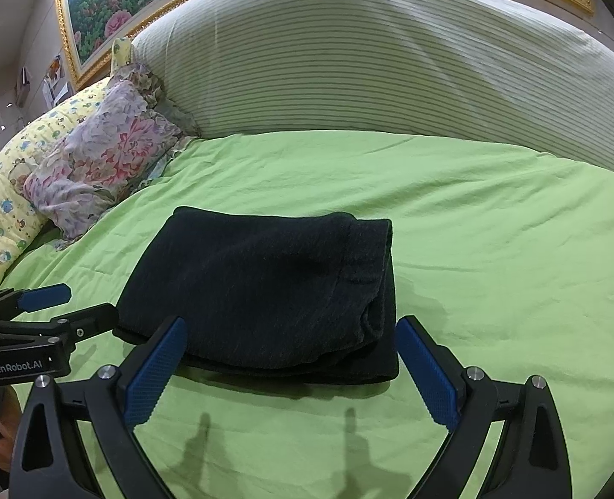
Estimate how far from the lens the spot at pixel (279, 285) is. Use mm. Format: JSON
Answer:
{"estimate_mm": 190}
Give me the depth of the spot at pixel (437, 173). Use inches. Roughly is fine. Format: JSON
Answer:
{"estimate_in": 13}
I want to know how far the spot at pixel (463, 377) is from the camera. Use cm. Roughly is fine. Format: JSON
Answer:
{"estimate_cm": 7}
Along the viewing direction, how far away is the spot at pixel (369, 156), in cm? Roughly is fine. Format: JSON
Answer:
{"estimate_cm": 39}
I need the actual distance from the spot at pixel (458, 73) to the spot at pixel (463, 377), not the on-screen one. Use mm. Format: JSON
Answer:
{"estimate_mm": 502}
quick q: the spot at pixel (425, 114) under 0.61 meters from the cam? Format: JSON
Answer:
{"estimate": true}
